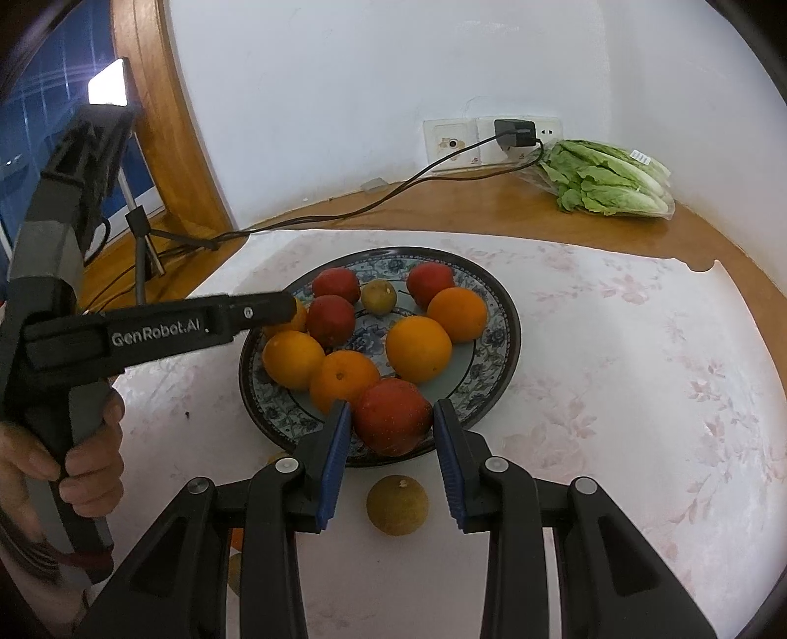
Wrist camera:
### How much is the width of the red fruit?
2.9 cm.

### Let me know the depth of the plate.
18.4 cm.

### What's the as-the-crow-flies distance from the plate at x=497, y=295 to the red fruit at x=393, y=416?
11.2 cm.

### Of the bagged lettuce and the red fruit, which has the smaller depth?
The red fruit.

